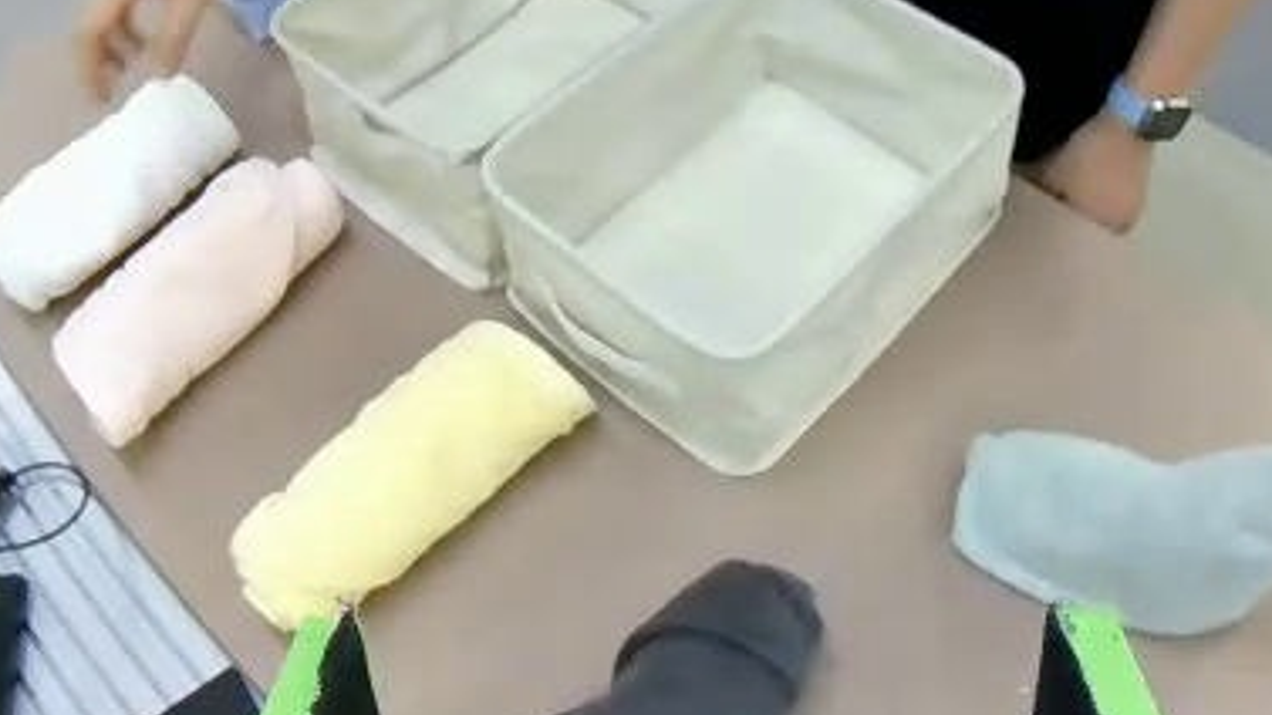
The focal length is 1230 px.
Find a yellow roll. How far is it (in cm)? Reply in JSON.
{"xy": [443, 436], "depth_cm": 67.8}
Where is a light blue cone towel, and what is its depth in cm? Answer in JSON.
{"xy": [1179, 544], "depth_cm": 57.1}
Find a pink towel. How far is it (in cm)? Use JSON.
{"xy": [214, 274], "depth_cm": 76.0}
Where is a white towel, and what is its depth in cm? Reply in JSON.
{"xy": [62, 224], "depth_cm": 80.8}
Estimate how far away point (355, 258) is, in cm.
84.2
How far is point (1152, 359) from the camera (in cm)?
76.0
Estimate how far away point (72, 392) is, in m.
0.789
